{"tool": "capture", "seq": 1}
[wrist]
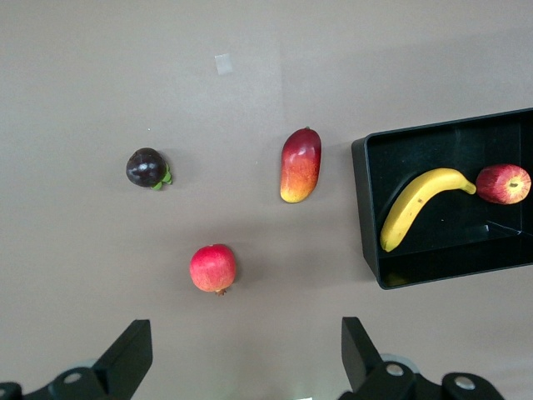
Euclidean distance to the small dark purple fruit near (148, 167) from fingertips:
40 cm.
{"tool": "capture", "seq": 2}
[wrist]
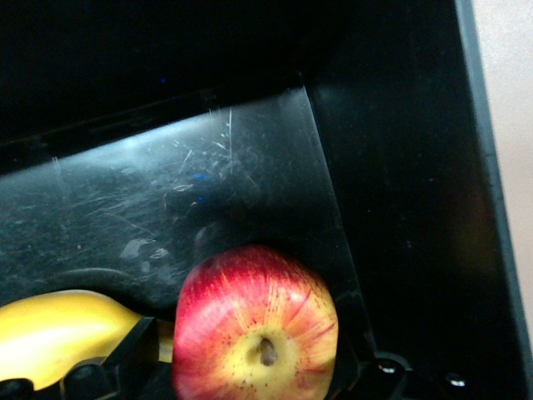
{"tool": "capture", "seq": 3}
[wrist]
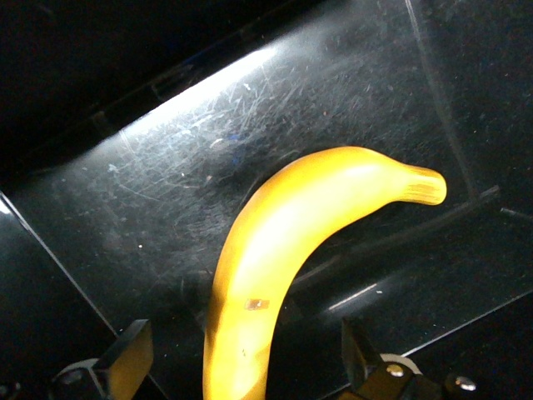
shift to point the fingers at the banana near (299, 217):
2 cm right, 6 cm up.
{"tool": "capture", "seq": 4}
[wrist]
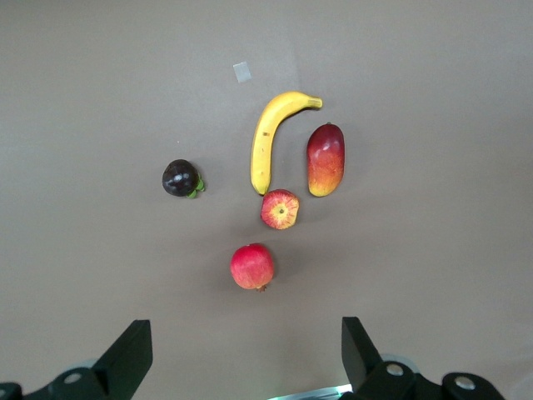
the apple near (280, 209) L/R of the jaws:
Right.
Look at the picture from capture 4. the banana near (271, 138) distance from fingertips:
41 cm.
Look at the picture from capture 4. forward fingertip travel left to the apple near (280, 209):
37 cm.
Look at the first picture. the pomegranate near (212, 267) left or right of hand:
Left.
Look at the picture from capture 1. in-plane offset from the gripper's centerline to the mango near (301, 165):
6 cm right, 9 cm up.
